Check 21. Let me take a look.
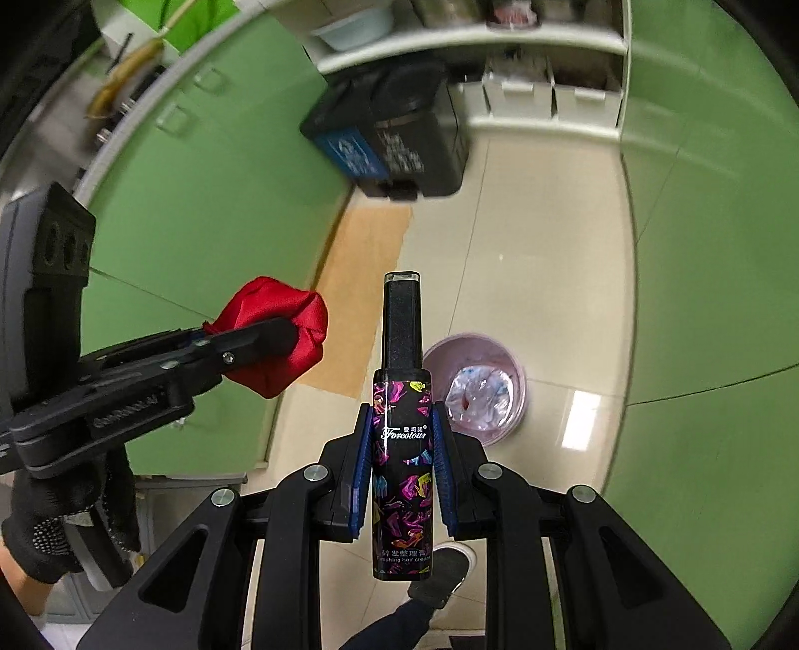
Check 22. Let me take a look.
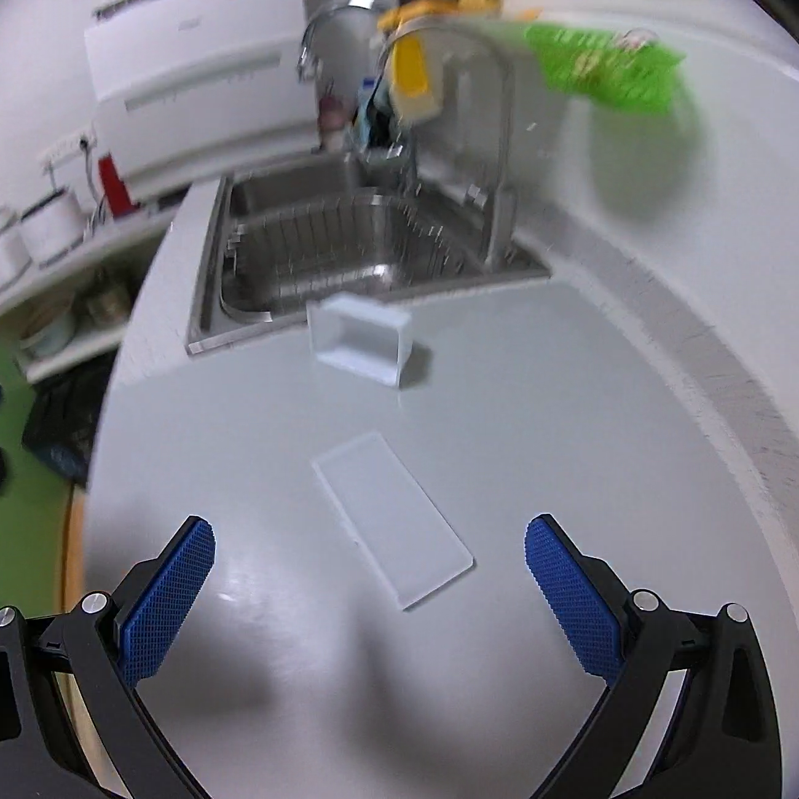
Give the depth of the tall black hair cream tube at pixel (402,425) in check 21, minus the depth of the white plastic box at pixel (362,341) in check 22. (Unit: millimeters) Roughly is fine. -177mm
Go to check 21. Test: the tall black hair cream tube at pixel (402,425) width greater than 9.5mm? yes
